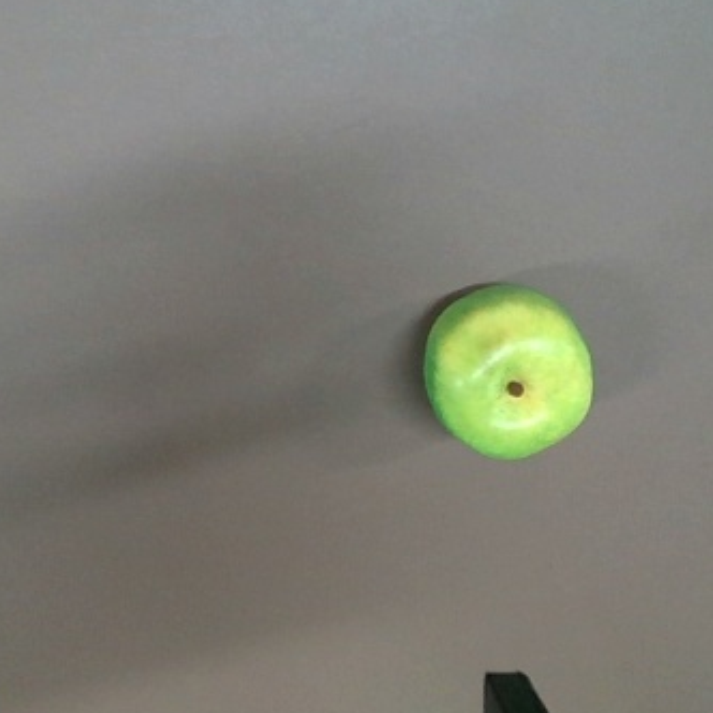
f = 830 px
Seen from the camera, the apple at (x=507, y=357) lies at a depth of 37.7 centimetres.
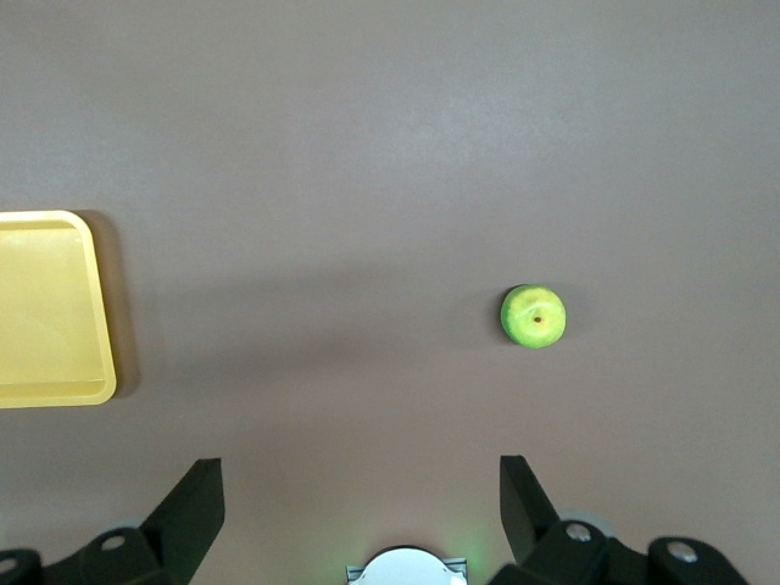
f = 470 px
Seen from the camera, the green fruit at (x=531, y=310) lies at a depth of 57.8 centimetres.
